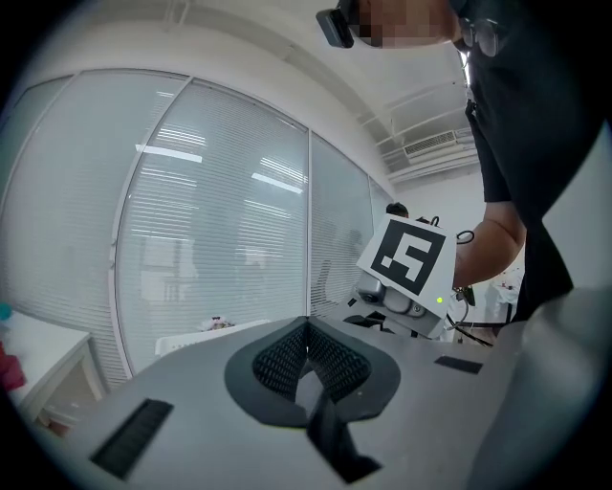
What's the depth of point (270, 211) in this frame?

85.4 centimetres.

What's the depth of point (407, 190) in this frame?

232.9 centimetres.

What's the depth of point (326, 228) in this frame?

113.4 centimetres.

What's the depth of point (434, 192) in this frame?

198.7 centimetres.

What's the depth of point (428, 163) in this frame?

174.1 centimetres.

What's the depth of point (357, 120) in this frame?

188.8 centimetres.

